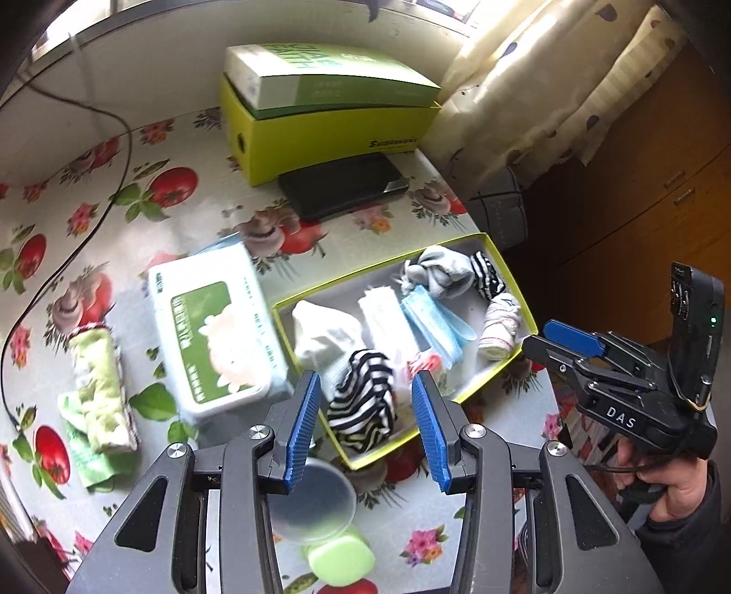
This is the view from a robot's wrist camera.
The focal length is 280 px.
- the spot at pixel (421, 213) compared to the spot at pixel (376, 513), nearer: The spot at pixel (376, 513)
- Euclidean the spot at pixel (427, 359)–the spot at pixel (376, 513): 16 cm
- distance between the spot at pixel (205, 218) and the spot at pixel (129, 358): 17 cm
